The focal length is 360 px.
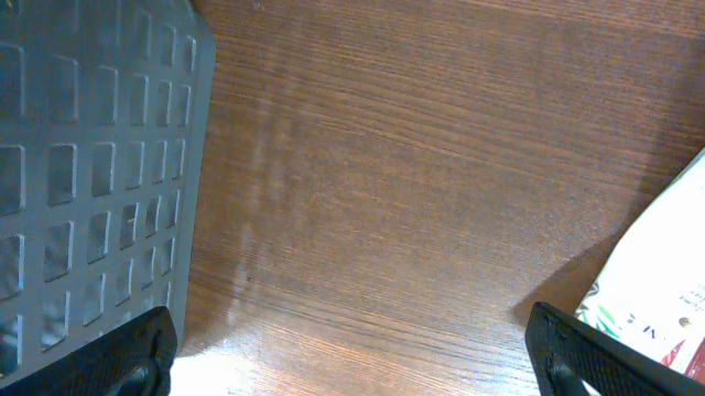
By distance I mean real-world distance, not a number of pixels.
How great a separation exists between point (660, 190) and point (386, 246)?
195mm

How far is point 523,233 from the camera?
26.5 cm

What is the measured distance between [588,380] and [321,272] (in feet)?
0.793

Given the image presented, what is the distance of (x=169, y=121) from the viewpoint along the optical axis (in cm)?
24.3

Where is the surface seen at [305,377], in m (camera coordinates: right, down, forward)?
(-0.043, 0.160, 0.319)

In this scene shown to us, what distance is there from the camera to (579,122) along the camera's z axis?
0.247 metres

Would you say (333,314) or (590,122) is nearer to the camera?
(590,122)

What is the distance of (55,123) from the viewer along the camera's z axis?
0.505 ft

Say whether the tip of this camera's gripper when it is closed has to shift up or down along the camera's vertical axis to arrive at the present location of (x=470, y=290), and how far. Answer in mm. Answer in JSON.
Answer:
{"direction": "down", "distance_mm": 38}

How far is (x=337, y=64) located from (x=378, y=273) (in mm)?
168

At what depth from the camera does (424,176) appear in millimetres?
273

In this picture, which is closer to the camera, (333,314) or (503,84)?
(503,84)

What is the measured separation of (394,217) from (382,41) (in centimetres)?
13.3

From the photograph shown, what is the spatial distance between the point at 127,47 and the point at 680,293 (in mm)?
384

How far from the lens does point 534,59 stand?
0.809ft

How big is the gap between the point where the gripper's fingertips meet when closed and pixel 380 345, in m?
0.225

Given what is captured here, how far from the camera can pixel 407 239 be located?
11.12 inches

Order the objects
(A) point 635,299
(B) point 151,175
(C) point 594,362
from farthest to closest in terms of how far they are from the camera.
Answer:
(A) point 635,299 > (B) point 151,175 > (C) point 594,362

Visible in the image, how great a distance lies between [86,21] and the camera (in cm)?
16.1

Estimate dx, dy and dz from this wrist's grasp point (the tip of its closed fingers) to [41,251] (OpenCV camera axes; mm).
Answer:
(-140, -10, 64)

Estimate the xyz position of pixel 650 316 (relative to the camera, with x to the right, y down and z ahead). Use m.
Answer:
(0.214, 0.085, 0.255)

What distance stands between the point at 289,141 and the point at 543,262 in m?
0.217

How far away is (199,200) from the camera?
12.35 inches

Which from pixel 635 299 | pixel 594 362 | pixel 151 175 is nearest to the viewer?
pixel 594 362

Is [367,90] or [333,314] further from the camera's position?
[333,314]

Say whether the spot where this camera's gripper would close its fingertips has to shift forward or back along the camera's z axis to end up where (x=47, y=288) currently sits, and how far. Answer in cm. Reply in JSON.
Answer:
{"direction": "forward", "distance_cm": 7.1}

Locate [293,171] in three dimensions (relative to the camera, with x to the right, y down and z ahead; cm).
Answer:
(-4.9, -2.3, 29.3)
